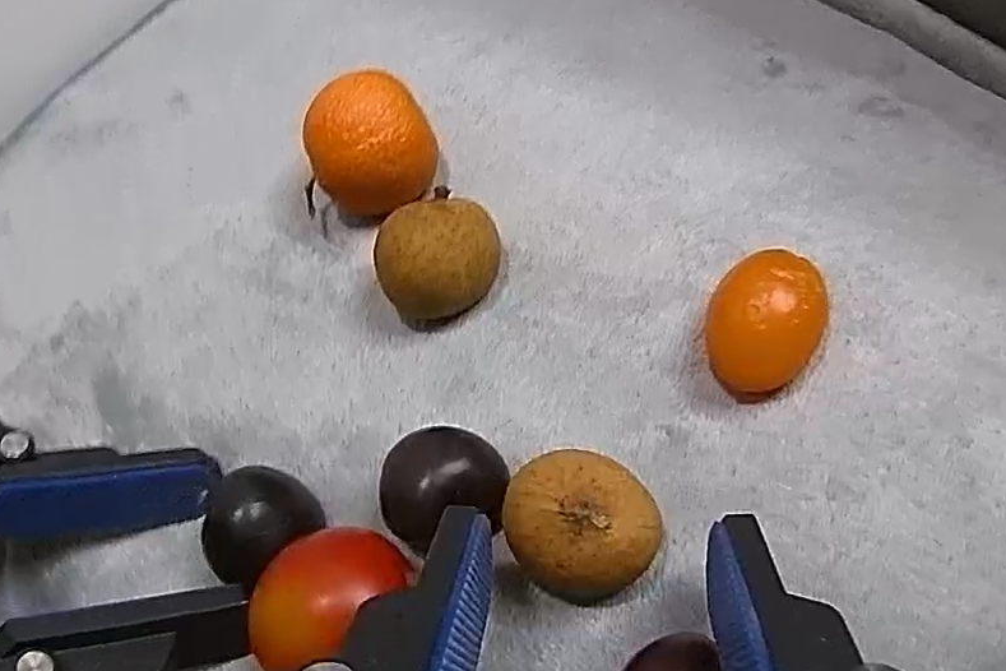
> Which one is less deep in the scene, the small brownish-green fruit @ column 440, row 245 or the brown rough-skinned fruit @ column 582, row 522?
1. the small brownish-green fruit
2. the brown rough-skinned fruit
2
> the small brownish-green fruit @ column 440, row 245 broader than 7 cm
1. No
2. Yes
1
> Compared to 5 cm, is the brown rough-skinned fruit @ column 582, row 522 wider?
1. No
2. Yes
1
